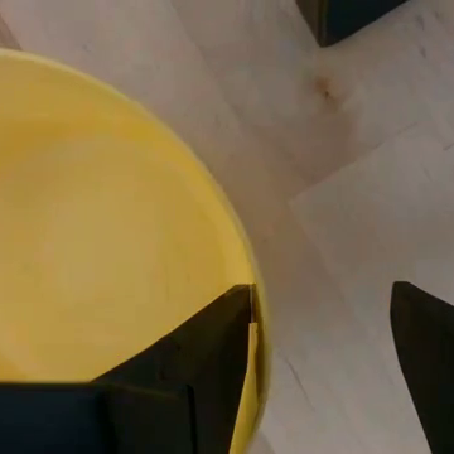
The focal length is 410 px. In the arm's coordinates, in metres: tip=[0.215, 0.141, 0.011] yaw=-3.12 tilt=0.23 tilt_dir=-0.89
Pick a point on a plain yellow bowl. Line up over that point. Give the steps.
Plain yellow bowl: at (58, 237)
Where the gripper would land: (319, 281)
Error right in the image ~ -0.079 m
Error up in the image ~ 0.013 m
Image right, in the arm's axes = (cos(yaw), sin(yaw)) = (cos(-3.12), sin(-3.12)) = (-1.000, -0.022)
Image up, in the arm's axes = (-sin(yaw), cos(yaw)) = (0.022, -1.000)
Move = error right * image right + error up * image up = -0.079 * (-1.000, -0.022) + 0.013 * (0.022, -1.000) = (0.079, -0.011) m
Target = tip + move = (0.215, 0.141) + (0.079, -0.011) = (0.294, 0.130) m
Length of the move = sqrt(0.079**2 + (-0.011)**2) = 0.080 m
Lined up before the move (within 0.02 m)? 0.080 >= 0.02, so no
